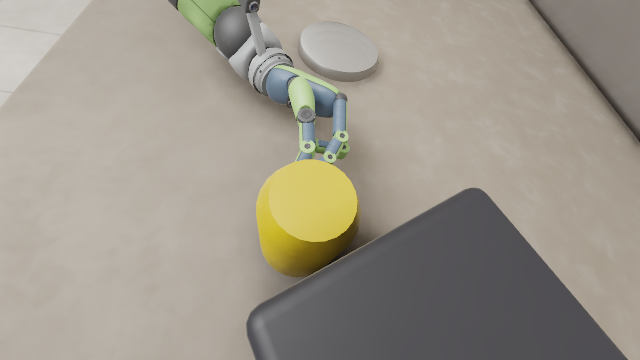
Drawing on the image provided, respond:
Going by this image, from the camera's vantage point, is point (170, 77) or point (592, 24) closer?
point (170, 77)

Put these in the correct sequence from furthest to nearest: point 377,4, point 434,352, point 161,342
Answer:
point 377,4 → point 161,342 → point 434,352

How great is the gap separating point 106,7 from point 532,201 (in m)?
0.788

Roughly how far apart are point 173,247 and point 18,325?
0.128 m

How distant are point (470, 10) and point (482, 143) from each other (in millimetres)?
504

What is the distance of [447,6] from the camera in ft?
2.196

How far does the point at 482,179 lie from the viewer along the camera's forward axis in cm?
39.1

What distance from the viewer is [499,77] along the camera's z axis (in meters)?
0.545

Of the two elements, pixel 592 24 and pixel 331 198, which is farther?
pixel 592 24

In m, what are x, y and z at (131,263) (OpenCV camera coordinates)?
(-0.194, 0.086, 0.249)

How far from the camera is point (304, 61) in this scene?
443 millimetres

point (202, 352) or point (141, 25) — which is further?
point (141, 25)

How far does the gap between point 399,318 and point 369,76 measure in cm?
43.7

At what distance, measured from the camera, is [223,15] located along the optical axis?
1.090 feet

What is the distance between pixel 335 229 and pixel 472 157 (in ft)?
1.135

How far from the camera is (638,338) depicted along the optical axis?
310 millimetres

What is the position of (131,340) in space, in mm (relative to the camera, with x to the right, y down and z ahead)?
(-172, 146, 221)

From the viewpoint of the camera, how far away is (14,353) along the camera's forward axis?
8.01 inches

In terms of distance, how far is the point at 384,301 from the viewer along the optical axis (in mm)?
124

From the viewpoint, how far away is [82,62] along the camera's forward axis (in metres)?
0.357

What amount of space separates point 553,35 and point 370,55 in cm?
66.1

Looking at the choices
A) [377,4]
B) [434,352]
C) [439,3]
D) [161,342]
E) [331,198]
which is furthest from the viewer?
[439,3]

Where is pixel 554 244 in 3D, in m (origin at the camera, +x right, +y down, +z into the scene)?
(0.344, 0.095, 0.356)
